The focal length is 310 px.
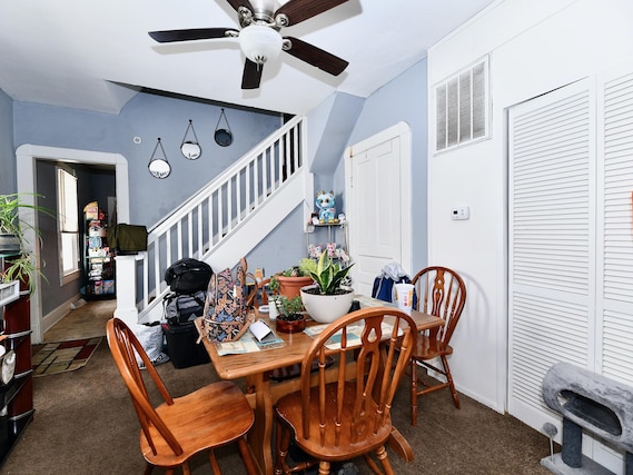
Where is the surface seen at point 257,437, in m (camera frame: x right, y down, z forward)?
(-0.27, 0.93, 1.41)

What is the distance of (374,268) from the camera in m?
3.35

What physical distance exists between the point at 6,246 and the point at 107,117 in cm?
288

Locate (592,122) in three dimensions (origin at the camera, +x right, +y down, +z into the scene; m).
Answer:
(1.41, -0.58, 1.61)

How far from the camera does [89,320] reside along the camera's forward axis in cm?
427

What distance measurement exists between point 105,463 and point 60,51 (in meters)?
3.03

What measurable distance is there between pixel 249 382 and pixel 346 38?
248 cm

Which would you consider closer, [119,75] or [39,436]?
[39,436]

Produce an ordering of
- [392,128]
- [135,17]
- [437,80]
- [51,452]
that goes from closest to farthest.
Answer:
1. [51,452]
2. [135,17]
3. [437,80]
4. [392,128]

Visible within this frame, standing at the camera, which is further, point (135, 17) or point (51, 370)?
point (51, 370)

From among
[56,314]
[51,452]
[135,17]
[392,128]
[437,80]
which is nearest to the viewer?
[51,452]

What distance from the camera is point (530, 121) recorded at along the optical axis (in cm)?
191

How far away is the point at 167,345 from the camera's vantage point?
287cm

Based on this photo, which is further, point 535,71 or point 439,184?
point 439,184

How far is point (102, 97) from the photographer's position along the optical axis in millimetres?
3359

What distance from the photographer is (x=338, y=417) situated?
3.57 feet

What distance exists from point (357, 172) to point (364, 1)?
179 cm

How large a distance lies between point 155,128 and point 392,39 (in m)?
3.37

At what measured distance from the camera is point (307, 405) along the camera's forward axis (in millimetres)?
1088

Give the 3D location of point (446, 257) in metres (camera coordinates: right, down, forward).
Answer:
(1.02, 0.16, 2.45)

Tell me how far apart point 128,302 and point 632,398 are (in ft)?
11.4

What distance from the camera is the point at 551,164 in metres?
1.80

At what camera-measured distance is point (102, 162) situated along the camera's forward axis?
3.76 m
